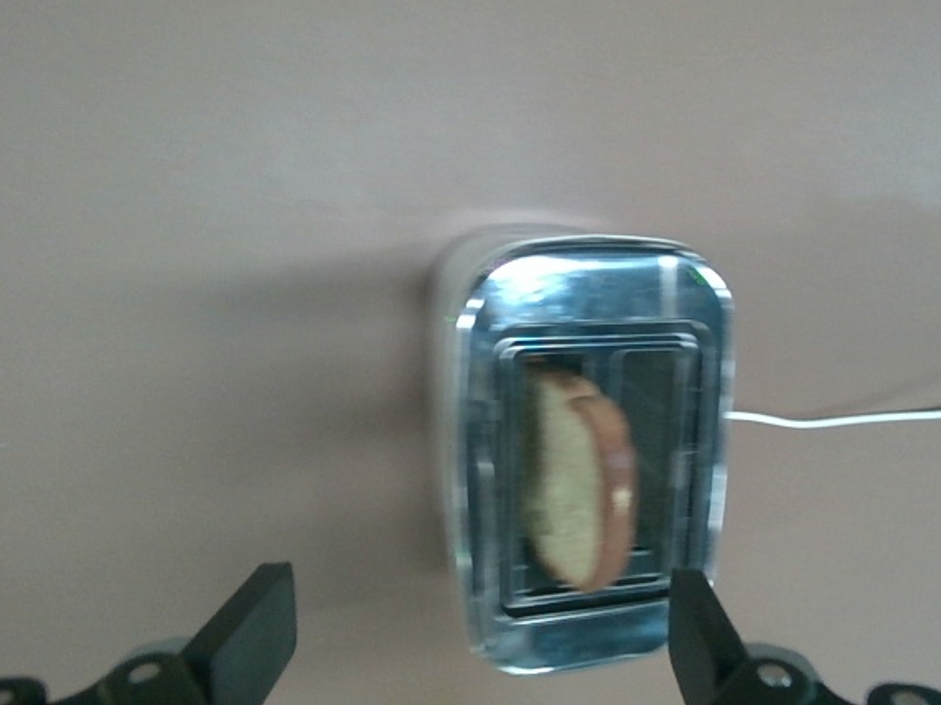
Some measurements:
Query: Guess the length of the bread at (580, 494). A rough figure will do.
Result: approx. 10 centimetres
